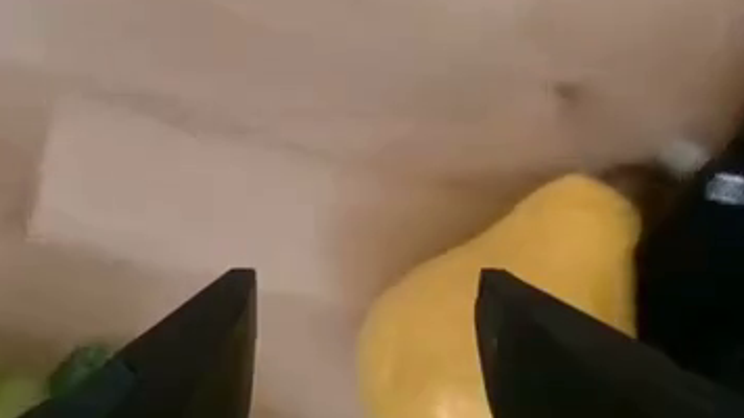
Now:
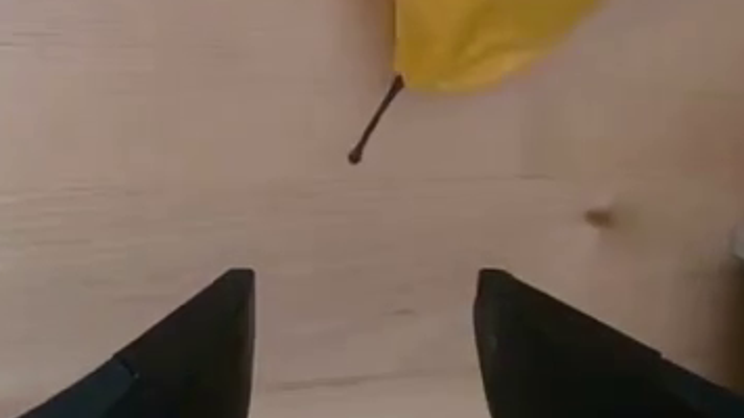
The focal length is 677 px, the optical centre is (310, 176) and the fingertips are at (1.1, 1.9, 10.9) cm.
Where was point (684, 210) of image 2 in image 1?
[632, 107]
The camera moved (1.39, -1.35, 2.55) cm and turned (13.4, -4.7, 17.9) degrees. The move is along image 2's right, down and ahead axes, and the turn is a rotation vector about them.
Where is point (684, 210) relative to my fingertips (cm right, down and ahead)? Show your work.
Same point in image 1: (632, 107)
Lens distortion: small
Corrected for the turn = (632, 107) rotated by (-13.4, 4.7, -17.9) degrees = (684, 156)
Disparity in y = 156 - 210 = -54 px
Pixels from centre = 156 - 176 = -20 px
Depth = (focal length * move down - pixels from centre * move ahead) / disparity = (677 * (-1.35) - (-20) * 2.55) / (-54) = (-913.95 - (-51)) / (-54) = -862.95 / (-54) = 16.0 cm
Right of the camera = (x - centre x) * depth / focal length = (684 - 310) * 16.0 / 677 = 8.8 cm
Down from the camera = (y - centre y) * depth / focal length = (210 - 176) * 16.0 / 677 = 0.8 cm
Offset = (right, down, depth) - fingertips = (8.8, 0.8, 16.0) - (1.1, 1.9, 10.9) = (7.7, -1.1, 5.1) cm
Is that point where the fingertips would close? no
